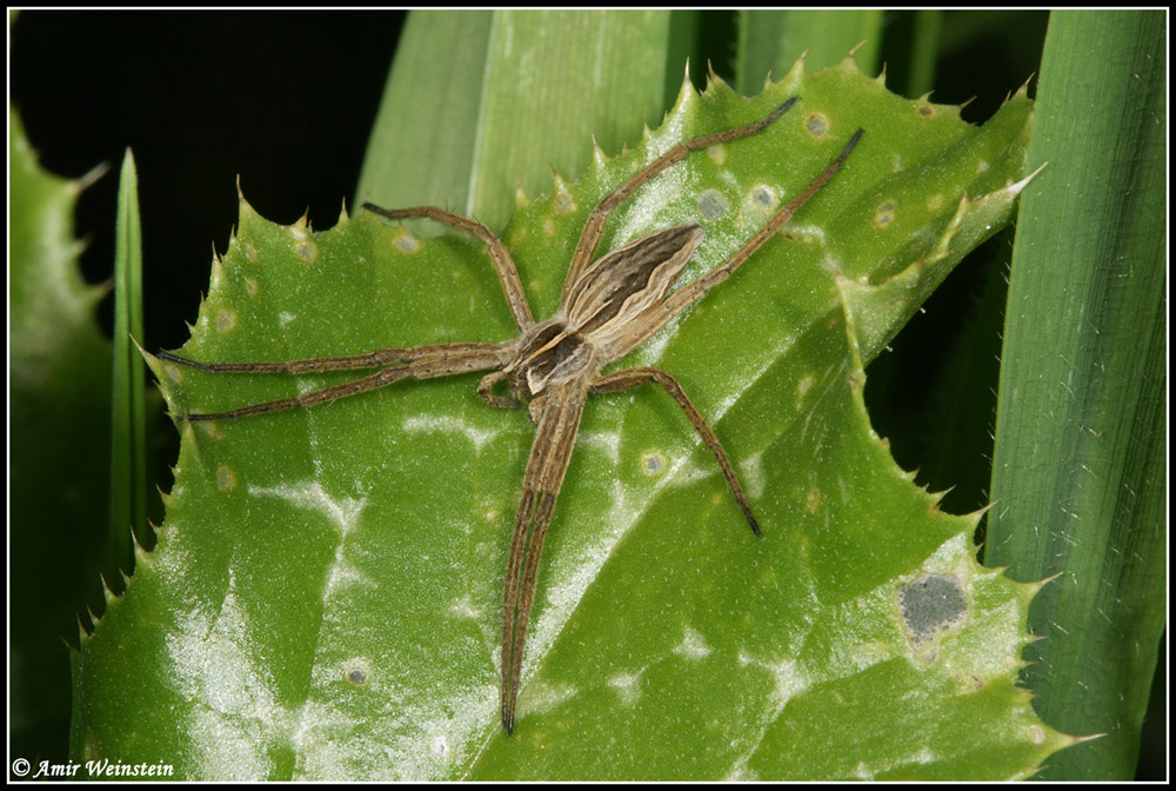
[INFO] pixel x=915, y=192 distance from viewpoint: 0.06 m
[INFO] the spider at x=559, y=360 z-depth: 0.07 m
[INFO] depth reading for the green leaf at x=643, y=527: 0.06 m
